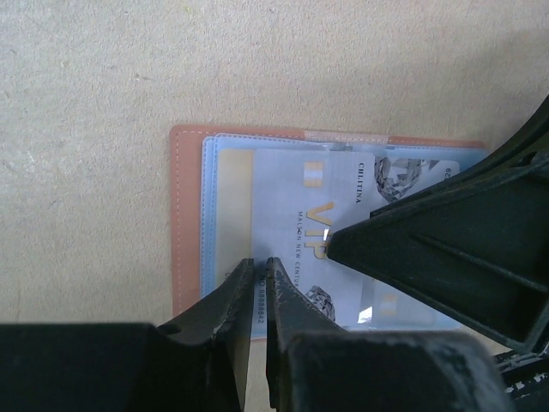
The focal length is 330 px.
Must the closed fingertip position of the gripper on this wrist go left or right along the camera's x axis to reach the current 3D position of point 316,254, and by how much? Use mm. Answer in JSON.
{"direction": "right", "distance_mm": 26}

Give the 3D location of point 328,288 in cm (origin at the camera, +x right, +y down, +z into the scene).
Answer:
(2.5, 3.9, 16.5)

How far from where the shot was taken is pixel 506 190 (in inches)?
4.78

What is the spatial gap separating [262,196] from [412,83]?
0.09m

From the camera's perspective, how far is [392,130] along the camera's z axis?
16.5 centimetres

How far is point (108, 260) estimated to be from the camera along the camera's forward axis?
145 millimetres

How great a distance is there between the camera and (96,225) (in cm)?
14.1

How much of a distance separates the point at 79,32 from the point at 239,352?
13.1cm

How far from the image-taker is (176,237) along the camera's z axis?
0.492 feet

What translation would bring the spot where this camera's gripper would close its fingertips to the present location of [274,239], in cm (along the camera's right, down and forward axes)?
(0.6, -1.0, 0.7)

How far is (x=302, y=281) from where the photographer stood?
16.2cm

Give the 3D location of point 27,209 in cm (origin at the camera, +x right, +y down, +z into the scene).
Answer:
(-10.2, 0.0, 13.4)

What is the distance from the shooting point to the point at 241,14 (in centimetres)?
13.9

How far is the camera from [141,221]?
0.14 m

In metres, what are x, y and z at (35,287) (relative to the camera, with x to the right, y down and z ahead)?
(-0.103, 0.034, 0.140)

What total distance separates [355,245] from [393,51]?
94mm

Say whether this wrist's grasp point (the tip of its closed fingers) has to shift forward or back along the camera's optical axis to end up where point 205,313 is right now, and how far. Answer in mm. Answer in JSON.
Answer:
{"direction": "back", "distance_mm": 65}

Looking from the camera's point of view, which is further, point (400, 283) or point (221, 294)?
point (400, 283)

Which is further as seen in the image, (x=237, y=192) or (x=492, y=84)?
(x=492, y=84)

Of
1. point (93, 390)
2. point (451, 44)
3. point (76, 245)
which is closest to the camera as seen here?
point (93, 390)

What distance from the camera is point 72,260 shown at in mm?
141

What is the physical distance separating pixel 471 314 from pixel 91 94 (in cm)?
17.4

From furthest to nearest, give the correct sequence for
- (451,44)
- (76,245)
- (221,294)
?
(451,44) → (76,245) → (221,294)

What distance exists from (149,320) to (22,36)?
0.411 feet

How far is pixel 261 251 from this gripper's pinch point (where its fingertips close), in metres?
0.009

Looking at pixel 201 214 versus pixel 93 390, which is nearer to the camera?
pixel 93 390

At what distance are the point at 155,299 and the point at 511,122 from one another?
206 millimetres
